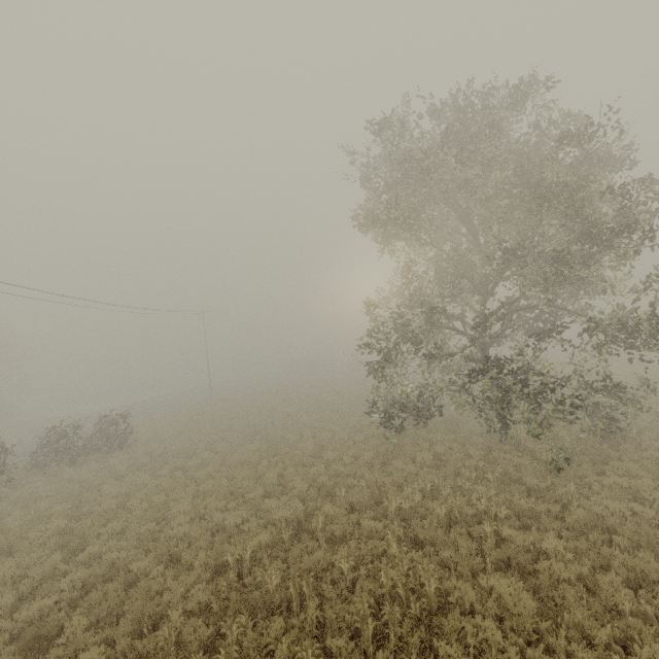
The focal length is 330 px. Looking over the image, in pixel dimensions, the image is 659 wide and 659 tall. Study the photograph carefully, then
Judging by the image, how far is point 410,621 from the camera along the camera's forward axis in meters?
5.65

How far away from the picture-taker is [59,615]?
7289mm

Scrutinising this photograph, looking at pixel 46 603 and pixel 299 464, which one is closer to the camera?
pixel 46 603

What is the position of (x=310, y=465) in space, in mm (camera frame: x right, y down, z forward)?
(-833, 5968, 14414)

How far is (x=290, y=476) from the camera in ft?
42.8

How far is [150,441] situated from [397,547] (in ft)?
71.0

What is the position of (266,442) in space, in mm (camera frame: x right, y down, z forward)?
(-3736, 6651, 19438)

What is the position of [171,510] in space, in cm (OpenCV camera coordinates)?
(-563, 644, 1174)

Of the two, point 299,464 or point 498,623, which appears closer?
point 498,623

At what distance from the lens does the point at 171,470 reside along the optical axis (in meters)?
15.7

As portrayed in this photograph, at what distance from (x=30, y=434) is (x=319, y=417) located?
32.9 m

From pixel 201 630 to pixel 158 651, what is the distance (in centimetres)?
74

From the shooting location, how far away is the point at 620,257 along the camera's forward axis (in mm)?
9414

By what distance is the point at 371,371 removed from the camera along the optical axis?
41.0ft

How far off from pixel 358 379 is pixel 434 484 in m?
32.0

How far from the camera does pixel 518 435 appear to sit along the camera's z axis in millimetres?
13469

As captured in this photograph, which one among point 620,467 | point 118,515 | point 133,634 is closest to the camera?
point 133,634

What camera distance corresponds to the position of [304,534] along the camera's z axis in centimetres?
916

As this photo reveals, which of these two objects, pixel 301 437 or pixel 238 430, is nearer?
pixel 301 437

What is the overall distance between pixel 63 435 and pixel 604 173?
96.9ft

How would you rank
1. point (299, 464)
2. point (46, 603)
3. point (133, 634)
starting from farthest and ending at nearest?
1. point (299, 464)
2. point (46, 603)
3. point (133, 634)

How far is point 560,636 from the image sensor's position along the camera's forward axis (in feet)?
17.6

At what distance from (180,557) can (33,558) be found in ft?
16.0
